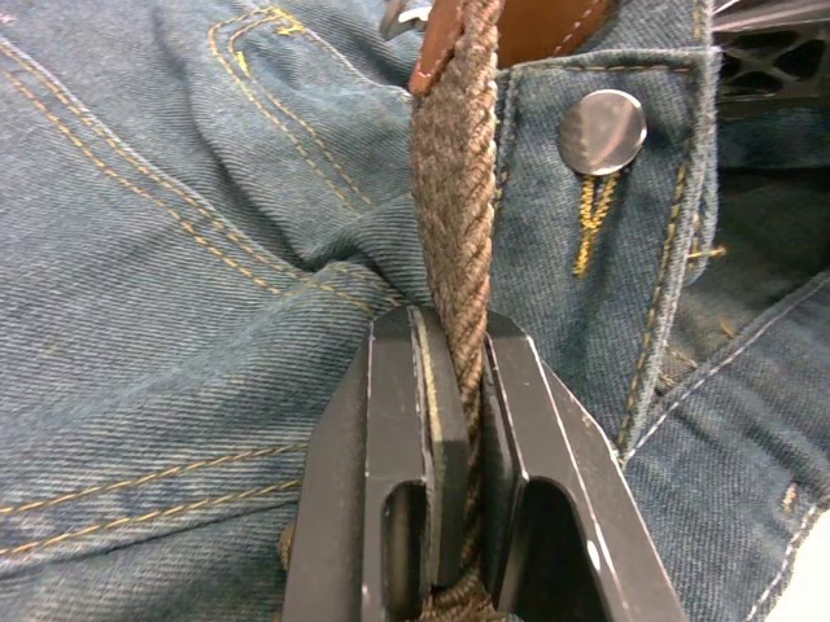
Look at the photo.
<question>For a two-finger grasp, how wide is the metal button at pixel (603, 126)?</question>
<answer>about 0.6 inches</answer>
